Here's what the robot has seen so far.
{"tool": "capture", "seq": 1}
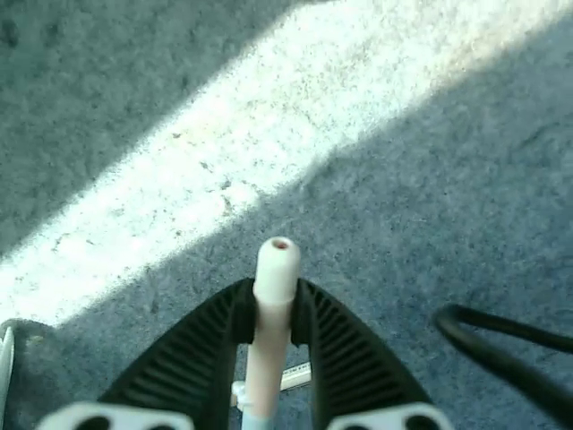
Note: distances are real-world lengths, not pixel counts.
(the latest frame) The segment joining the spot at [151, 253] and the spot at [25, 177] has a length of 0.085 metres.
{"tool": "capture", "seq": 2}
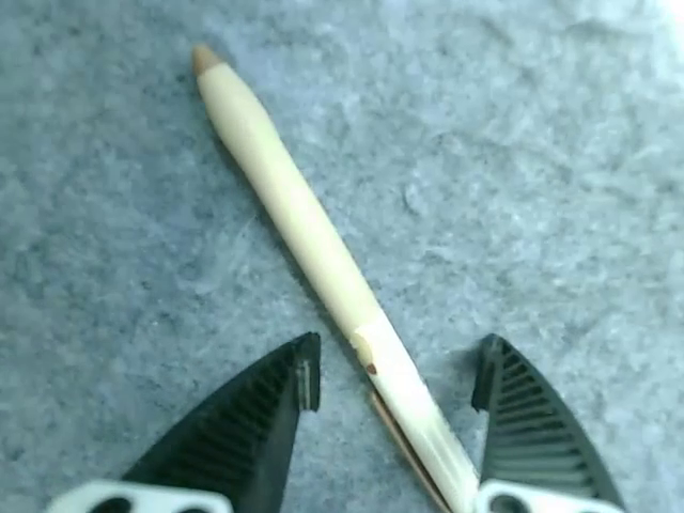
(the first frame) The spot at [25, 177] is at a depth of 0.235 metres.
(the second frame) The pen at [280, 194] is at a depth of 0.106 metres.
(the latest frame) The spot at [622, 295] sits 0.117 metres from the camera.
